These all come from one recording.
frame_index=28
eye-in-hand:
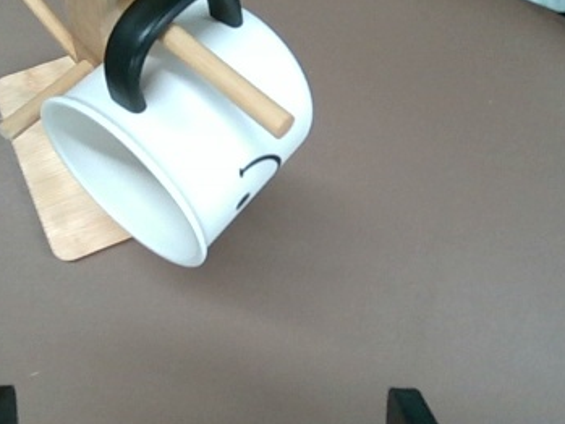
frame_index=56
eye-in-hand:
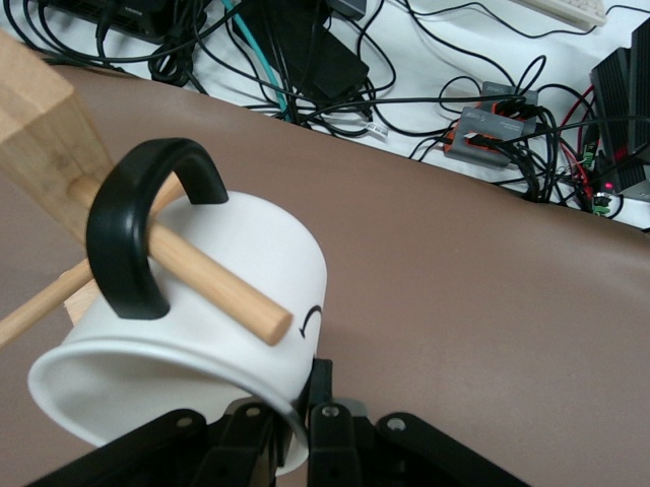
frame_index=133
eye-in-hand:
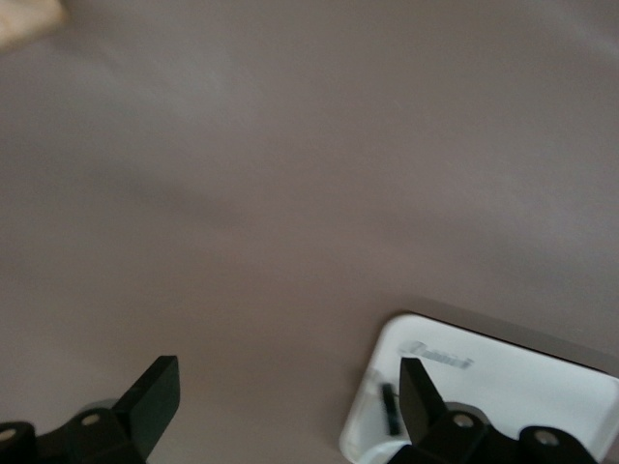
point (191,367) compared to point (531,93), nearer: Point (531,93)
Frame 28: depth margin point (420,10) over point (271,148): 0.34 metres
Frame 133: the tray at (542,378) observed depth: 0.45 metres
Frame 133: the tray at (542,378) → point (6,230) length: 0.68 metres
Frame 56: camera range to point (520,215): 0.55 metres
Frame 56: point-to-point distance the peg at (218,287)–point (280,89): 0.45 metres
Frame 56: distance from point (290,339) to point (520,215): 0.51 metres
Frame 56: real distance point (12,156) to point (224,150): 0.39 metres
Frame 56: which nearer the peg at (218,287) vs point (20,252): The peg at (218,287)
